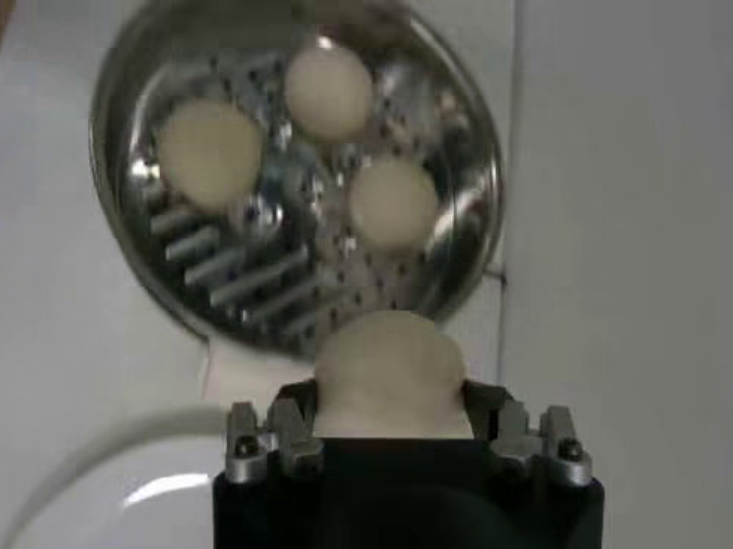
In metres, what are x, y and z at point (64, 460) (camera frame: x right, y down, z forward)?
(-0.269, 0.165, 0.432)

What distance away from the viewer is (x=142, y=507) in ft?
1.44

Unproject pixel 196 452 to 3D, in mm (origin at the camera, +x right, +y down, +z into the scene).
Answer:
(-159, 166, 454)

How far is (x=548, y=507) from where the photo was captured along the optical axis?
0.14 meters

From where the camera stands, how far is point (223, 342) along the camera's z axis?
307mm

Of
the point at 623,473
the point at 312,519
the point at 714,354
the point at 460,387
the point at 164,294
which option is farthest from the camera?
the point at 623,473

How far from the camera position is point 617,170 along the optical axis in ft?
1.58

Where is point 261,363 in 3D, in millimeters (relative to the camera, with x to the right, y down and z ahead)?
(-67, 57, 312)

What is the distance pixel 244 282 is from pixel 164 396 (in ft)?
0.61

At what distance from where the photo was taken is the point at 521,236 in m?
0.61

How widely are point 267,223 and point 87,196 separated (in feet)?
0.75

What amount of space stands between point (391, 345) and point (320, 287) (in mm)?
153

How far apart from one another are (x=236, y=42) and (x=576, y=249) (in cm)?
38.4

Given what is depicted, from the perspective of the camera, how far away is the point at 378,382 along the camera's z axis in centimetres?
22.2

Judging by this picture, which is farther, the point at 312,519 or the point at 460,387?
the point at 460,387

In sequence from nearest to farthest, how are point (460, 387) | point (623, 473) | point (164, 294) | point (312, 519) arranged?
1. point (312, 519)
2. point (460, 387)
3. point (164, 294)
4. point (623, 473)

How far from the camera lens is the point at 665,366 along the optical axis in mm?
390

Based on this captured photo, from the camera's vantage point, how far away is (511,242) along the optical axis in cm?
63.1

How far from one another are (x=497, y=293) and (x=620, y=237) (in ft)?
0.58

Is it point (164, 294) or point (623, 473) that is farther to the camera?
point (623, 473)

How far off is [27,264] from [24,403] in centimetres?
12.6

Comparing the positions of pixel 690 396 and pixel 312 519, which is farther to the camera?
pixel 690 396

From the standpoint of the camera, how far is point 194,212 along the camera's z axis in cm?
36.1
